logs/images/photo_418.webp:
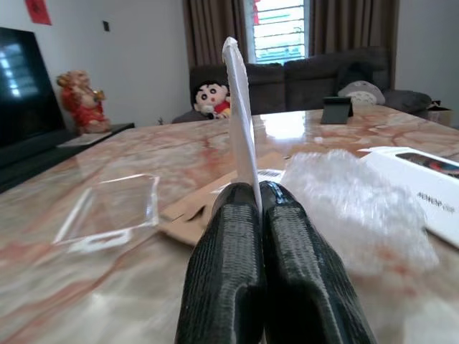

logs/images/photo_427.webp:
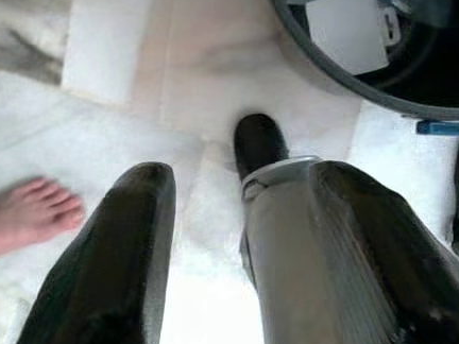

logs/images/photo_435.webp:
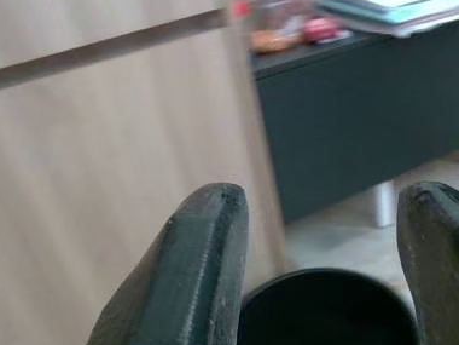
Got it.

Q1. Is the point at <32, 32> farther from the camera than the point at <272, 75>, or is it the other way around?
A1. point at <272, 75>

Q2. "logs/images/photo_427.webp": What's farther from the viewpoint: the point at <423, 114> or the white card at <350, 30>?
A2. white card at <350, 30>

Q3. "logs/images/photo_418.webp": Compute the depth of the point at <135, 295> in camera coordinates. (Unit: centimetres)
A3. 24.1

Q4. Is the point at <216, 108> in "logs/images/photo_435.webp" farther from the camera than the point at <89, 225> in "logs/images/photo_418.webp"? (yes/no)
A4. Yes.

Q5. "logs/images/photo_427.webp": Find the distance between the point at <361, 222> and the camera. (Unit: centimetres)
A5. 7.3

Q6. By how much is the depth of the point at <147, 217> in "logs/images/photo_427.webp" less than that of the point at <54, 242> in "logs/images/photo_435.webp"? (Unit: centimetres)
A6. 58.7

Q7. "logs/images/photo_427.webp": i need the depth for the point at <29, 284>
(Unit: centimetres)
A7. 65.7

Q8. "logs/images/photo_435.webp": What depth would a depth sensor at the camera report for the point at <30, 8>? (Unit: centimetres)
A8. 54.0

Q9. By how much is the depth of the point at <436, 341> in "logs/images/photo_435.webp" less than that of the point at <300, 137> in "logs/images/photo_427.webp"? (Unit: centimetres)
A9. 53.3

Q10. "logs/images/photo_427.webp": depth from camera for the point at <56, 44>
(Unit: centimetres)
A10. 61.6

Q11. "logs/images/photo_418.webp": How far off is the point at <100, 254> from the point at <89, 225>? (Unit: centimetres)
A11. 7.4

